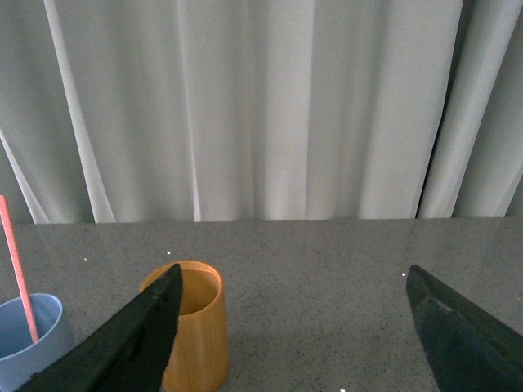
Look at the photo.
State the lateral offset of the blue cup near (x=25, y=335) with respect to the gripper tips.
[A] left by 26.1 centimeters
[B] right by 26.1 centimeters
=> [A]
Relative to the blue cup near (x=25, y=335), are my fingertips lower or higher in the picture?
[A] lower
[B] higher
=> [B]
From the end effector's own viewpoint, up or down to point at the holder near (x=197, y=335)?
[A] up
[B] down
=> [B]
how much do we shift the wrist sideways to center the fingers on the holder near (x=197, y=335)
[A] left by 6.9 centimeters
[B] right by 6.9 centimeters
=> [A]
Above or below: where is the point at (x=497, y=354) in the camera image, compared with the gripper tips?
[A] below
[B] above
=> [A]
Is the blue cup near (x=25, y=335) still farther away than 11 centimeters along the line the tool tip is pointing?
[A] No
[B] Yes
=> [B]
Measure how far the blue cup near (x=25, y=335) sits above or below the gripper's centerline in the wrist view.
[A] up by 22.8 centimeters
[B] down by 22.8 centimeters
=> [B]
